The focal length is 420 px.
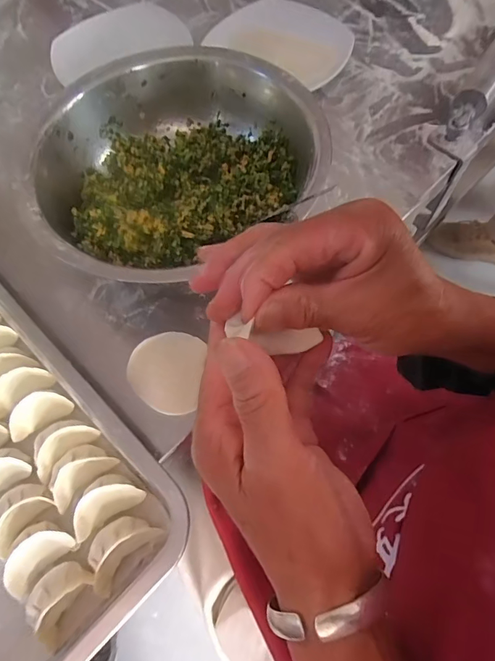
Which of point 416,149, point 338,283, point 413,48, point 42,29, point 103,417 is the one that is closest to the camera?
point 338,283

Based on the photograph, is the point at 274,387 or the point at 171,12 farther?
the point at 171,12

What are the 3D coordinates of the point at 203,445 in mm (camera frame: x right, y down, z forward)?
(-20, 52, 190)

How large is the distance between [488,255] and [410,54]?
732mm

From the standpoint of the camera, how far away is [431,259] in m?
1.17

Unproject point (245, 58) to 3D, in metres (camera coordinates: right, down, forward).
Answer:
(-0.002, -0.283, 0.436)

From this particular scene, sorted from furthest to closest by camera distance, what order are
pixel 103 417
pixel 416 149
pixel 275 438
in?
pixel 416 149, pixel 103 417, pixel 275 438

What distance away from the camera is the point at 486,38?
56.5 centimetres

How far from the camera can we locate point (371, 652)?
6.58 inches

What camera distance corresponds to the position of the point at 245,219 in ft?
1.32

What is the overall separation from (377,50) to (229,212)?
0.36 metres

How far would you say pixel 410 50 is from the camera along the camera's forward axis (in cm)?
55.7

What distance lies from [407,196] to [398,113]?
5.14 inches

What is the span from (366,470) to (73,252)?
0.30 m

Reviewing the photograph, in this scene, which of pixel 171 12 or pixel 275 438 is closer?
pixel 275 438

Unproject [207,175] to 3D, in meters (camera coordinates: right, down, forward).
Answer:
(-0.044, -0.168, 0.456)

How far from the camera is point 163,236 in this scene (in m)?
0.35

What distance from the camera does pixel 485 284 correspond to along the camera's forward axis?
1.17 metres

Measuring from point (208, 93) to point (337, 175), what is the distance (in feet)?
0.56

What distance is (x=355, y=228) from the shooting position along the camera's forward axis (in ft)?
0.63

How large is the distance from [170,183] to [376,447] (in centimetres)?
33.9

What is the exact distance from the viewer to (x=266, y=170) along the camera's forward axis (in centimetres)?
42.6
